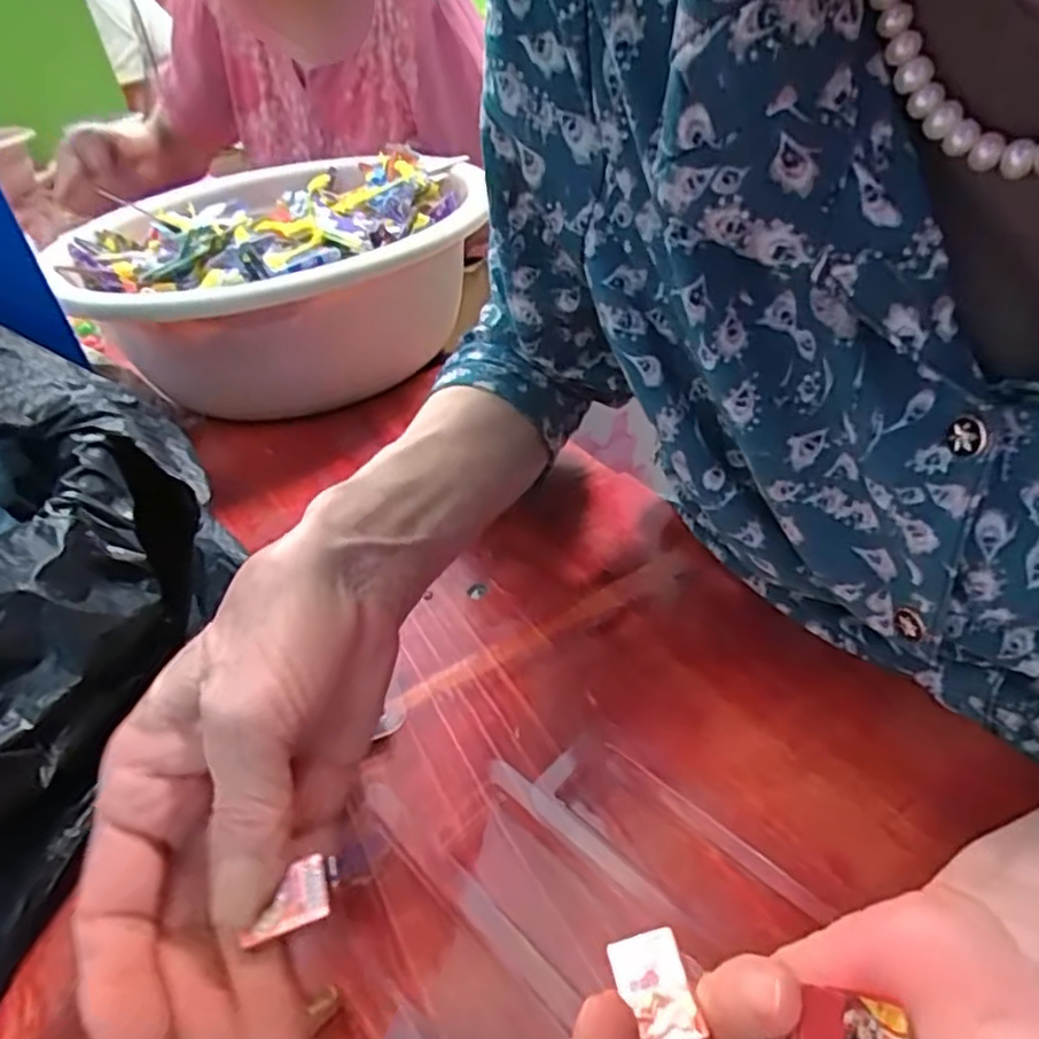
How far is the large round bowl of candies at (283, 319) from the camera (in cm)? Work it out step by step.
Endpoints: (42, 273), (487, 207)
Physical size ~ 35.4 cm
Size in the image = sqrt((487 - 42)**2 + (273 - 207)**2) = 450 px
Focal length ~ 720 px
Distance = focal length * physical size / size in the image = 720 * 35.4 / 450 = 56.6 cm
